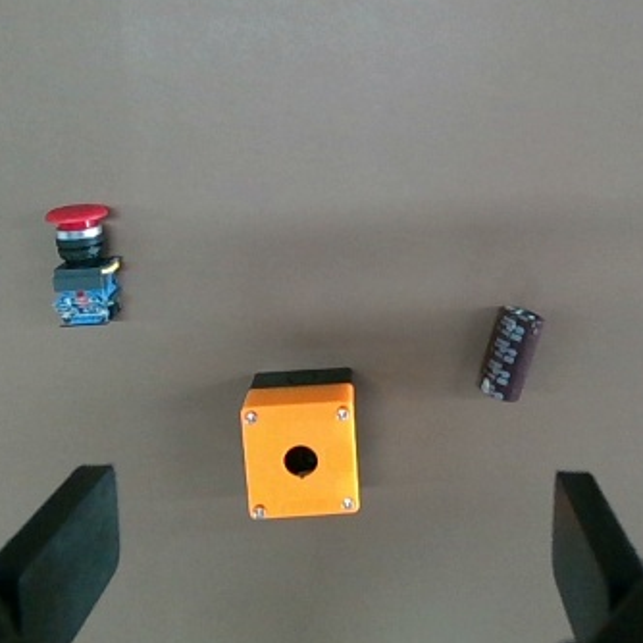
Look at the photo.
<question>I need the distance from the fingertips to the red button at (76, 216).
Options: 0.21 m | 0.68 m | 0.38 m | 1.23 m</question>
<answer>0.38 m</answer>
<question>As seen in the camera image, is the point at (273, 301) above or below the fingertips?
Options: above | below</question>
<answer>above</answer>
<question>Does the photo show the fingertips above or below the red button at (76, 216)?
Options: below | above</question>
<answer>below</answer>
